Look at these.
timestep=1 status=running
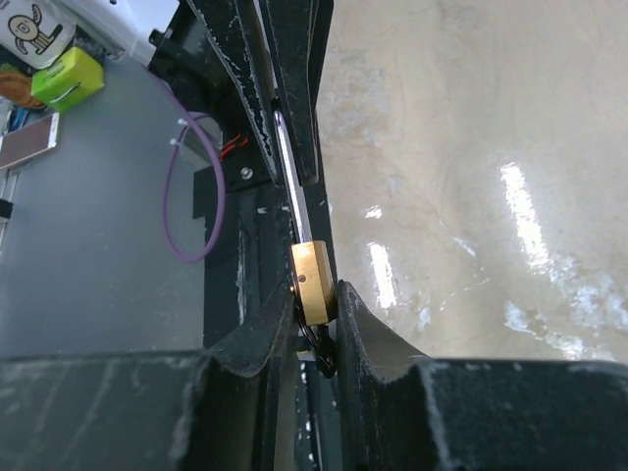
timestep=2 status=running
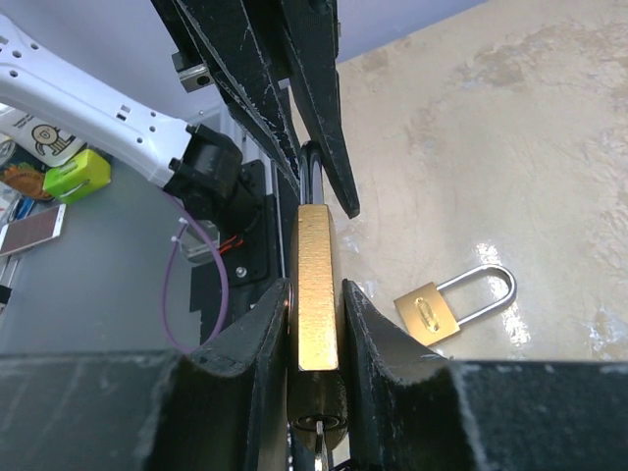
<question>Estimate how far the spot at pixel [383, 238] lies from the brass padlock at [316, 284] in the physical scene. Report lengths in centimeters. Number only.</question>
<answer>36.6</answer>
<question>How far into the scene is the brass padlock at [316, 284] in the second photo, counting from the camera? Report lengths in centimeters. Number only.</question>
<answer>9.3</answer>
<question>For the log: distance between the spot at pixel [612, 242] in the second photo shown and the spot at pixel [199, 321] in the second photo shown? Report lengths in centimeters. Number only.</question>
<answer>45.5</answer>
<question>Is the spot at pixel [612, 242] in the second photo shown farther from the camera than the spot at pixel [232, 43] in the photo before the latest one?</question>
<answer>Yes</answer>
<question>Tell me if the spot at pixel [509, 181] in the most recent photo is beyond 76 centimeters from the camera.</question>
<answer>No</answer>
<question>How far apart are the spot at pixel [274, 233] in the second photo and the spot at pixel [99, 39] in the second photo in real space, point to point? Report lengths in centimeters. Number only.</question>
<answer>42.2</answer>
